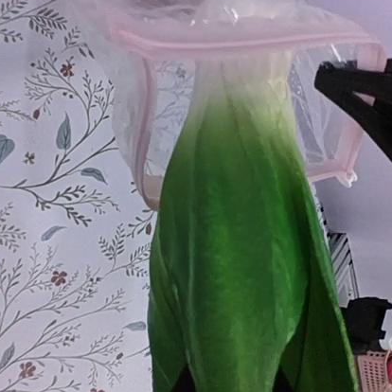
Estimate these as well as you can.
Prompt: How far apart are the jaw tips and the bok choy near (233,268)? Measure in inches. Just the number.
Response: 1.5

